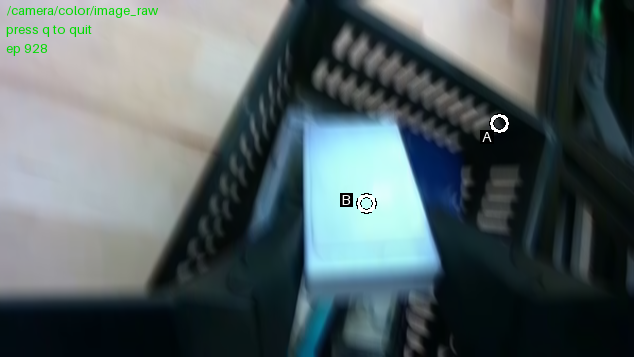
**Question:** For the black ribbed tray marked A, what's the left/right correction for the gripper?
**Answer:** 5.6 centimetres right

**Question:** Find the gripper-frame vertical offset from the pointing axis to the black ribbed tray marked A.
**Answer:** 2.1 centimetres up

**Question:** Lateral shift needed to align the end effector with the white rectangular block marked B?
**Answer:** 0.2 centimetres left

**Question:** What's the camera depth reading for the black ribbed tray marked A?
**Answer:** ~14.2 centimetres

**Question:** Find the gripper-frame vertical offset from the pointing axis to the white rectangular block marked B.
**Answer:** 1.0 centimetres up

